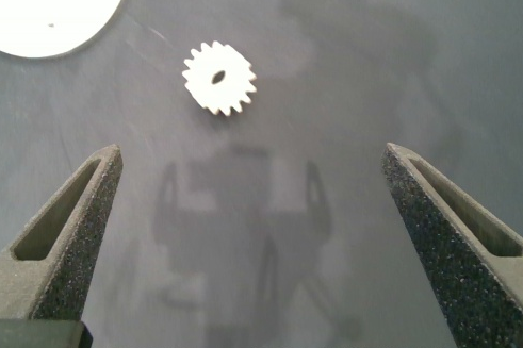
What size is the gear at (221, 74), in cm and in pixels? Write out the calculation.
Actual size ≈ 4.0 cm
Edges: (196, 100), (241, 55)
Size in pixels = √((241 - 196)² + (100 - 55)²) = 64 px
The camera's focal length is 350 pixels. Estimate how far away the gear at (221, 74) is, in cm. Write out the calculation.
Depth = focal length × actual size / size in pixels = 350 × 4.0 / 64 = 21.9 cm
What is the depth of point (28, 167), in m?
0.26
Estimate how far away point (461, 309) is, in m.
0.08
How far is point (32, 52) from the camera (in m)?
0.24
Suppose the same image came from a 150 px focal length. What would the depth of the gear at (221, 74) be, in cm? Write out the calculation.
Depth = focal length × actual size / size in pixels = 150 × 4.0 / 64 = 9.4 cm
